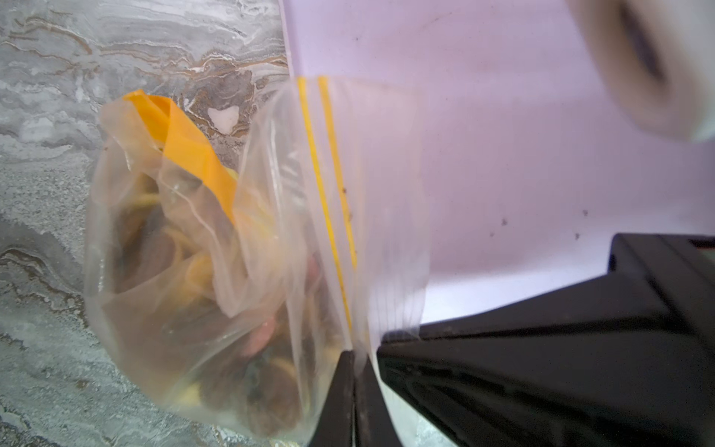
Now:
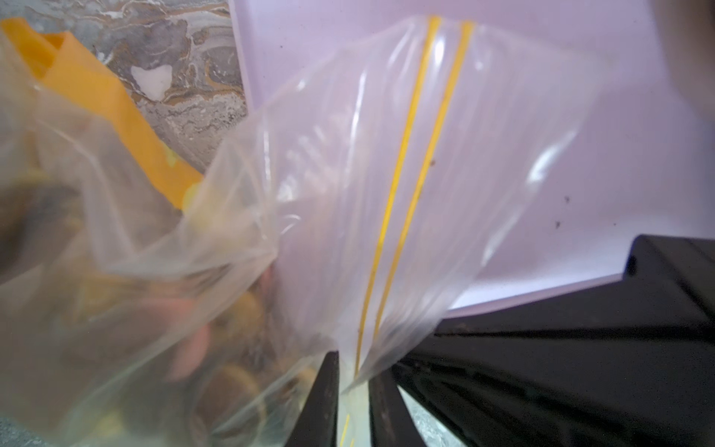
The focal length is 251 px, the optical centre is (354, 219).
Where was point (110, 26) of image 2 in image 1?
[194, 78]
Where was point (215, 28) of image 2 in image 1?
[273, 75]
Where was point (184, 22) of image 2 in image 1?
[250, 72]
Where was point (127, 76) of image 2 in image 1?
[205, 115]
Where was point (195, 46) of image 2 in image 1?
[257, 90]
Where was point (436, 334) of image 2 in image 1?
on the gripper
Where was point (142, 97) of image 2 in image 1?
[215, 132]
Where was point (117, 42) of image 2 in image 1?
[198, 90]
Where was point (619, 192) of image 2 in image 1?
[636, 205]
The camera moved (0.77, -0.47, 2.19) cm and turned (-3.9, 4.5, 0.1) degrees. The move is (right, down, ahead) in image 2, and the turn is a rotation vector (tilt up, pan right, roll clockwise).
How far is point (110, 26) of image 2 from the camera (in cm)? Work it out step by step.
In image 1: (194, 78)
Lens distortion: small, but non-square pixels can throw off triangulation
Depth by eye ≈ 13.3 cm
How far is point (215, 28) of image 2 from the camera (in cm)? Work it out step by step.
In image 1: (273, 75)
Lens distortion: small, but non-square pixels can throw off triangulation
Depth by eye ≈ 13.5 cm
